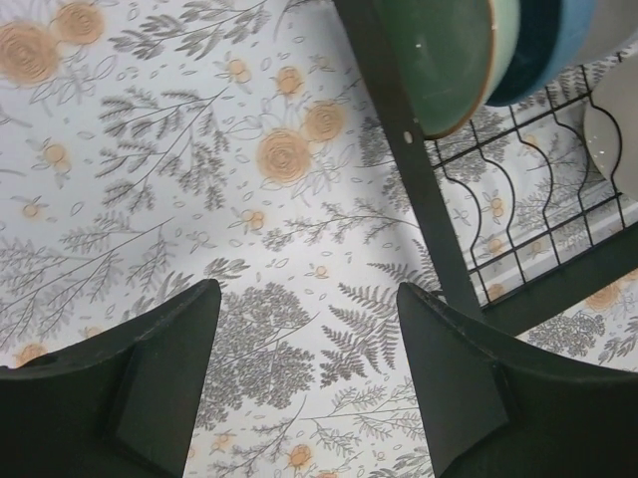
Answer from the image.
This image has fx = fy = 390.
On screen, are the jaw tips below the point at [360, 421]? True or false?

false

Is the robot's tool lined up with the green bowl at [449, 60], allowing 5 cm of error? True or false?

false

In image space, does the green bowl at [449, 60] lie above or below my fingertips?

above

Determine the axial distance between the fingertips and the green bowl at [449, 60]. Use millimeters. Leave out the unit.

149

